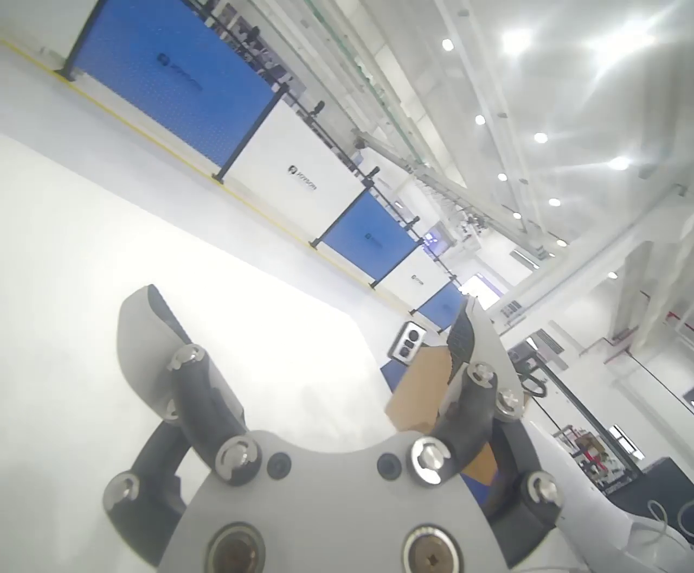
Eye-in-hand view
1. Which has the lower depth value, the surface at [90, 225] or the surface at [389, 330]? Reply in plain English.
It looks like the surface at [90, 225] is nearer.
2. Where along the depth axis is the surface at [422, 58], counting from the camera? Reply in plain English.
4.87 metres, roughly.
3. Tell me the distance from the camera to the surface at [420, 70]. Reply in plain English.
I'd estimate 5.03 metres.
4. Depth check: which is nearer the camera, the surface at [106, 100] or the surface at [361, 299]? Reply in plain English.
The surface at [106, 100] is closer.
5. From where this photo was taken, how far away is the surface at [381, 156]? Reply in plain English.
Depth: 6.35 metres.
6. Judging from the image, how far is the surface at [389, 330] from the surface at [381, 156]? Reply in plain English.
approx 4.68 metres
